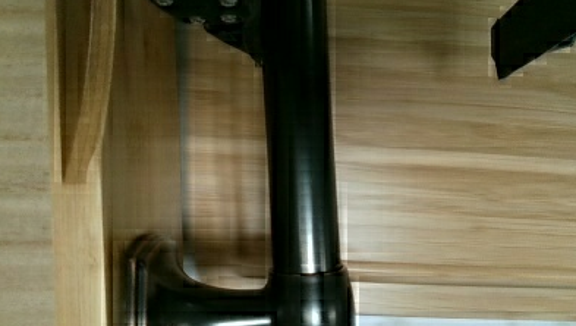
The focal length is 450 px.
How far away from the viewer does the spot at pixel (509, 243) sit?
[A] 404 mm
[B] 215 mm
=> [B]
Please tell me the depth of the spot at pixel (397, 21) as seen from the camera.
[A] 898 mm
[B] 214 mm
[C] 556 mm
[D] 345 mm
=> [B]
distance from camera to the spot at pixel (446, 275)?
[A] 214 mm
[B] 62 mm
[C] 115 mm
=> [A]
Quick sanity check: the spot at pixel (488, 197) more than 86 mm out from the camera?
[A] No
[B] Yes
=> [B]
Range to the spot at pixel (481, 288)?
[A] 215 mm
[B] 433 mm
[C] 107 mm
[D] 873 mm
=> [A]
